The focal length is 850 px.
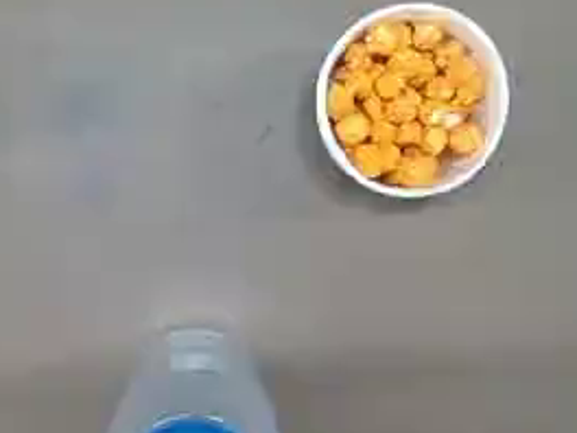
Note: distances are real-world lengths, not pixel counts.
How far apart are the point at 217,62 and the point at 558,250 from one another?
0.889 ft

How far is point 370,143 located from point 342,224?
0.077m

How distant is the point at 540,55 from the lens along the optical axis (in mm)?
617

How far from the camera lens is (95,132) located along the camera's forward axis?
58.5 centimetres

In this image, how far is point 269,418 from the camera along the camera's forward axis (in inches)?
16.71

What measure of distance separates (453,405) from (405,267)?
0.106 metres

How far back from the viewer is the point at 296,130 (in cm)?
60.0

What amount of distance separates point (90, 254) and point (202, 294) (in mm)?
83

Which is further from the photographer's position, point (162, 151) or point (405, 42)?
point (162, 151)

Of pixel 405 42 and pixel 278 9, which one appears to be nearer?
pixel 405 42

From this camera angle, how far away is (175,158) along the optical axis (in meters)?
0.591

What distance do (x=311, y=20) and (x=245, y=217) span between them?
0.140 m

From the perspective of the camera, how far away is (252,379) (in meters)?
0.481

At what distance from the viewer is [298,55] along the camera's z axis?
599 millimetres

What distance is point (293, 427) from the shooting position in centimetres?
60.2

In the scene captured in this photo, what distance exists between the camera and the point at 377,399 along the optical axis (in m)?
0.608

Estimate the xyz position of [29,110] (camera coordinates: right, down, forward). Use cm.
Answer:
(-18.0, -7.4, 58.0)

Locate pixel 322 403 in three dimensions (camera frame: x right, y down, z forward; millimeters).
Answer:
(24, 134, 603)

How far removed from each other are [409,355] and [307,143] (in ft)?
0.546

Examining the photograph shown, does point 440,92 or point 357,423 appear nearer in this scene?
point 440,92

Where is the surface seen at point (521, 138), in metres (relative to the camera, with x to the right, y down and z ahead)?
(0.157, -0.051, 0.616)
